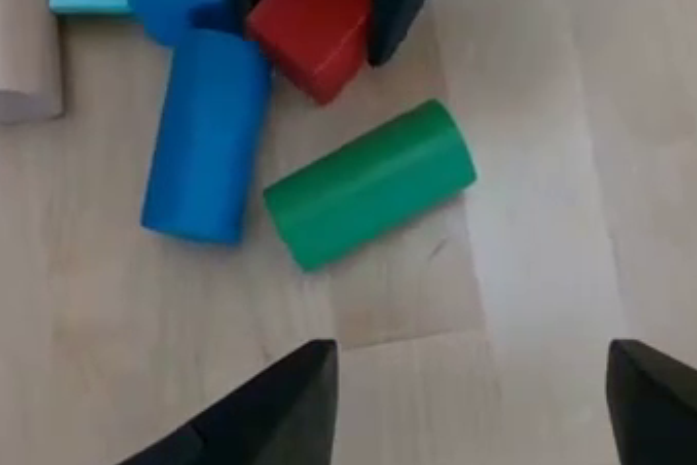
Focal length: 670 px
Query: Moving the tan cylinder toward the red cube at x=309, y=19: is that a move to the left or to the right in this view?
Result: right
Query: Is it true that advancing the gripper 2 in would make its fingertips undershoot the red cube at x=309, y=19? Write 1 for yes and 0 for no.
Result: 1
